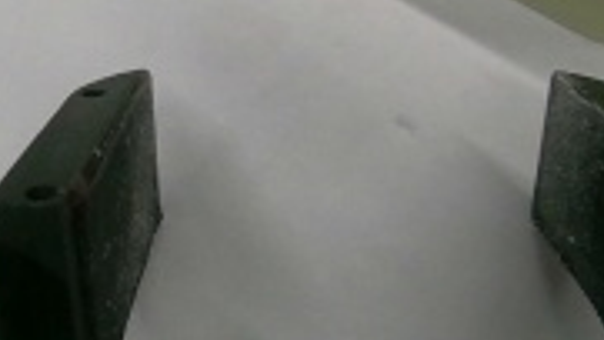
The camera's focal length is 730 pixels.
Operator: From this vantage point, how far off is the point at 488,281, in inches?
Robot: Roughly 4.1 in.
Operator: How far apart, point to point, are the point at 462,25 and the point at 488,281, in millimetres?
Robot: Roughly 44 mm.
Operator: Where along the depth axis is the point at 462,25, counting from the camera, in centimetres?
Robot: Roughly 12.2 cm.
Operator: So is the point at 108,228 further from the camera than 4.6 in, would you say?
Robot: No.
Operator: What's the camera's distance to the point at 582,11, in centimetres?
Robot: Roughly 11.7 cm.
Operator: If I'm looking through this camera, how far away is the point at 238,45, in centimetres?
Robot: Roughly 12.0 cm.
